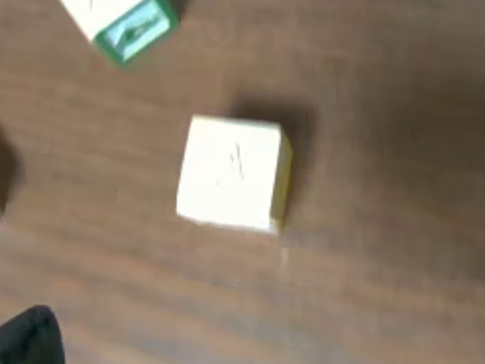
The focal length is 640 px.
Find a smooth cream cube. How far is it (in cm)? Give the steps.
Location: (238, 156)
Edges: (228, 224), (242, 121)
Apparent size = √((242 − 228)² + (224 − 121)²) = 104 px
True size ≈ 3.4 cm
Depth = focal length × true size ÷ apparent size = 640 × 3.4 ÷ 104 = 20.9 cm
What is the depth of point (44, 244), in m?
0.236
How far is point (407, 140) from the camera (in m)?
0.232
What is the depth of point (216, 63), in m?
0.249
